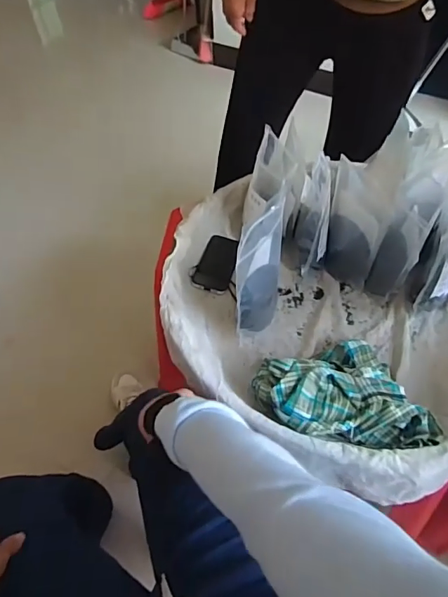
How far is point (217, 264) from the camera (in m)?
0.96
